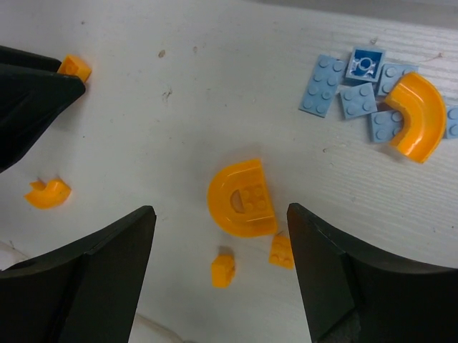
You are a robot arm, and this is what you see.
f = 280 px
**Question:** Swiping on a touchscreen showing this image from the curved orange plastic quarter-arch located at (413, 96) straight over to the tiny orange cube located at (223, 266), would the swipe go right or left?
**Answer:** left

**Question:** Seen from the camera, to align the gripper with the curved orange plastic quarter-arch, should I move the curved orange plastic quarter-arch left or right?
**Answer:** left

